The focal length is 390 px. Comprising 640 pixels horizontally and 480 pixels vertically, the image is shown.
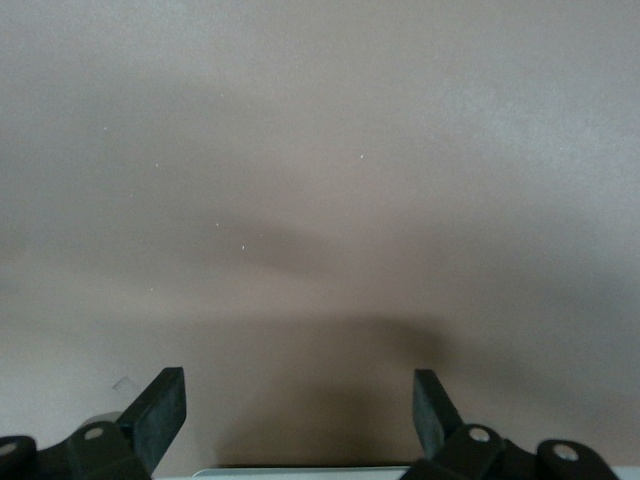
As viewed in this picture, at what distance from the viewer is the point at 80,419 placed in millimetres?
351

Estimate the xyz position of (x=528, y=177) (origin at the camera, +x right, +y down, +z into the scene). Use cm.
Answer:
(14.1, -4.6, 26.5)

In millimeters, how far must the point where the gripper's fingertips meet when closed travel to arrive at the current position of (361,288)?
141

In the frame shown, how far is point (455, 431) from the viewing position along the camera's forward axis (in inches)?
4.34

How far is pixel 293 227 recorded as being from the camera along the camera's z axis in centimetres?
28.4

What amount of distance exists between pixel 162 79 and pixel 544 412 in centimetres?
39.2

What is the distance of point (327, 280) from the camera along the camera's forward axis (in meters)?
0.296

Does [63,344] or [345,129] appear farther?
[63,344]

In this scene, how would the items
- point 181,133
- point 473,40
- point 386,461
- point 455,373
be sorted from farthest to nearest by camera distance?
point 386,461 > point 455,373 > point 181,133 > point 473,40

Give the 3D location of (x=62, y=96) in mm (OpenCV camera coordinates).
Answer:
(-179, -102, 264)

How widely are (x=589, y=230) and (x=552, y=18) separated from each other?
0.143m

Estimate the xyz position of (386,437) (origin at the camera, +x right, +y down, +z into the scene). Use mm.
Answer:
(56, 171, 340)

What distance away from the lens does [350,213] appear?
10.98 inches

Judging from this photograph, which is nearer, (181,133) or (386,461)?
(181,133)

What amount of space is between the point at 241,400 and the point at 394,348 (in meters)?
0.140

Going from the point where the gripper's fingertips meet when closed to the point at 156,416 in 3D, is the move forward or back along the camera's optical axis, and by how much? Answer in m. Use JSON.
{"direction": "back", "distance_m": 0.038}

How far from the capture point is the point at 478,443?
100mm

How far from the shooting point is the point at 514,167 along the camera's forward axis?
26.3cm

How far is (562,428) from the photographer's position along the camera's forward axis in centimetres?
32.7

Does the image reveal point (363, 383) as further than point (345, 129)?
Yes

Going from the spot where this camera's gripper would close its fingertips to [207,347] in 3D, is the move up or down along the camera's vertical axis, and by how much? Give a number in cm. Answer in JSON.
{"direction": "down", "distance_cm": 2.3}

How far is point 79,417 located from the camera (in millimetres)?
350

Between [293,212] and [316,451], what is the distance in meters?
0.222

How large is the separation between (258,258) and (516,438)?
0.271 m

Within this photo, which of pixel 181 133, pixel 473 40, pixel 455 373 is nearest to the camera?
pixel 473 40

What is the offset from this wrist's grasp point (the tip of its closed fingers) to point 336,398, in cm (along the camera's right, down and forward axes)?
(2.2, 6.9, 16.5)

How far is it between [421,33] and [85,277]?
304 mm
